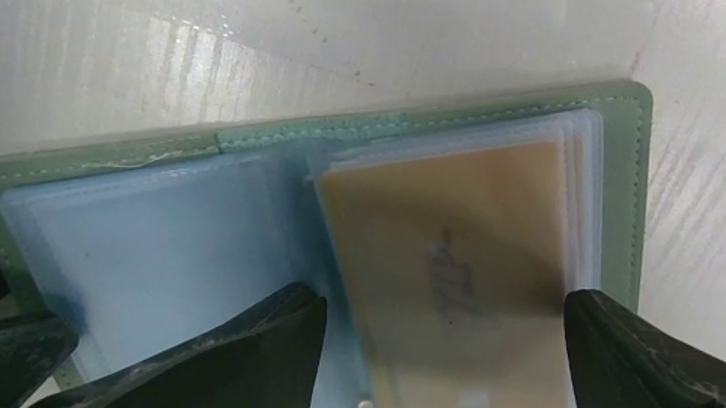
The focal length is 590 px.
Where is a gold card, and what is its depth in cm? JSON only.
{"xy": [448, 241], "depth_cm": 14.4}
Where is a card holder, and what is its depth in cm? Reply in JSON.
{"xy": [149, 253], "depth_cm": 14.4}
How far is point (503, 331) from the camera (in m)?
0.159
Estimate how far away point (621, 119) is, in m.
0.146
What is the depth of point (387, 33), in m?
0.131
